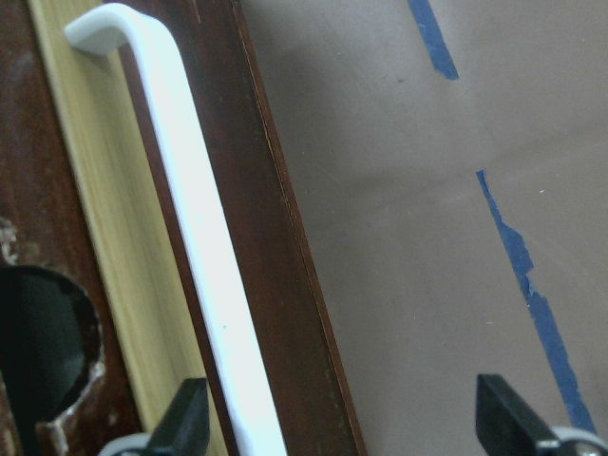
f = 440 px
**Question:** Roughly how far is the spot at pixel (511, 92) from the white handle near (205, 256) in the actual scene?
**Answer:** 7.6 inches.

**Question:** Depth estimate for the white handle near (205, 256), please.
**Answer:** 4.3 inches.

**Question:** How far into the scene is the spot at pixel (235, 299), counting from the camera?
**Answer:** 4.4 inches.

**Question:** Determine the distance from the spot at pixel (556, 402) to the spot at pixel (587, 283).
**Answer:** 2.7 inches.

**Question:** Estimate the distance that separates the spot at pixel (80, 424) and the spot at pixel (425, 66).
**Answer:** 9.0 inches.

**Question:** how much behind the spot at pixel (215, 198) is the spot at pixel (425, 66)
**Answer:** 5.2 inches.

